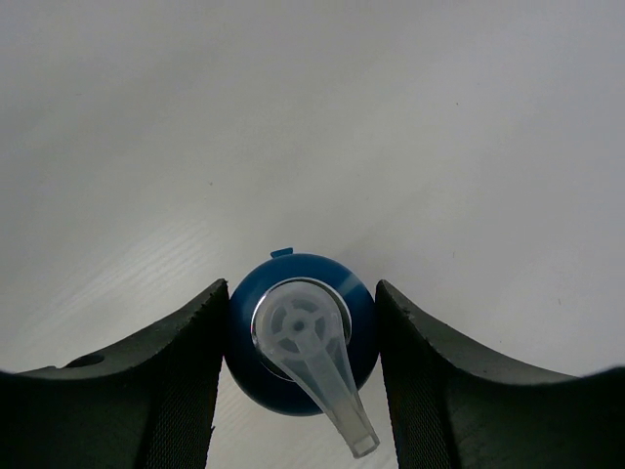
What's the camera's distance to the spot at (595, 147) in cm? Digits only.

29.8

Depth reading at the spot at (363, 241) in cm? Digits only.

27.6

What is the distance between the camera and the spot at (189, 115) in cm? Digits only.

30.1

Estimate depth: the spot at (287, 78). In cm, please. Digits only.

31.1

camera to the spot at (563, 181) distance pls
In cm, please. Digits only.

29.0

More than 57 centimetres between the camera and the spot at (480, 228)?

Nope.

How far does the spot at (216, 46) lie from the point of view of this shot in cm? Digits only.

31.9

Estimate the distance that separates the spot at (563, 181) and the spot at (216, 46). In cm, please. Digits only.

29.9

